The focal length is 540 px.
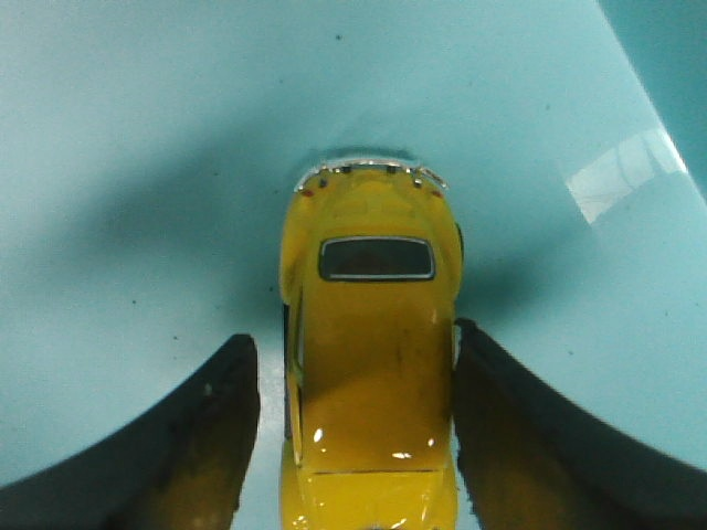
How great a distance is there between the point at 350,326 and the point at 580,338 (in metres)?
0.076

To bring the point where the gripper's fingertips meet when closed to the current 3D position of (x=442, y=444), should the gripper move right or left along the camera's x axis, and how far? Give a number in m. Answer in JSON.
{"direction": "right", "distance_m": 0.019}

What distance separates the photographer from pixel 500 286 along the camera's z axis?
0.494ft

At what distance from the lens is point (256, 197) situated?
14.4cm

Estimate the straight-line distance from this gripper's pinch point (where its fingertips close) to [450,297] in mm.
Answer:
30

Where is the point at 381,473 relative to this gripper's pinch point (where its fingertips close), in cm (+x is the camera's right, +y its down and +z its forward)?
(0.6, 1.6, 0.1)

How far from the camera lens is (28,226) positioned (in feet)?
0.463

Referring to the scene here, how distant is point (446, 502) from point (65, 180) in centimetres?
12.1

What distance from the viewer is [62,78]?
0.136 metres

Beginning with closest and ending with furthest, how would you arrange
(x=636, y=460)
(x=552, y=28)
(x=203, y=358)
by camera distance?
(x=636, y=460), (x=203, y=358), (x=552, y=28)

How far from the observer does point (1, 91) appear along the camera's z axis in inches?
5.36

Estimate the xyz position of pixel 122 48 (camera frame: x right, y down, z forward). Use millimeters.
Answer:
(-58, -48, 136)

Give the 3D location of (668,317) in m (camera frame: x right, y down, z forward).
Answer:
(0.089, 0.021, 0.155)

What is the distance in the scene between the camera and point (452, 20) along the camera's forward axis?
0.457 ft

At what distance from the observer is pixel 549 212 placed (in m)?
0.148

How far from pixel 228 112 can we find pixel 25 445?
105 mm

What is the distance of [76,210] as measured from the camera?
0.464 feet

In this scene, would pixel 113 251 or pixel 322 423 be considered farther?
pixel 113 251

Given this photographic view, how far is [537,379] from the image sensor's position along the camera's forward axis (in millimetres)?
95

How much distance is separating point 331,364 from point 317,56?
7.7 centimetres

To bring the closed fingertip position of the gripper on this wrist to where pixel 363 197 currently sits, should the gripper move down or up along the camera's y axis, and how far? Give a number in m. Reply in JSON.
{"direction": "up", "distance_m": 0.044}

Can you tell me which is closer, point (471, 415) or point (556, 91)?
point (471, 415)

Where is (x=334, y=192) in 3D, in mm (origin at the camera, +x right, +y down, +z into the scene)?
(-5, -12, 130)

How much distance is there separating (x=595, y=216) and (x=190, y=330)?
11.4cm

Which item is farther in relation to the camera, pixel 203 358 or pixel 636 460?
pixel 203 358

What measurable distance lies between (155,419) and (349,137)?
90 millimetres

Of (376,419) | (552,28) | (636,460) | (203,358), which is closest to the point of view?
(636,460)
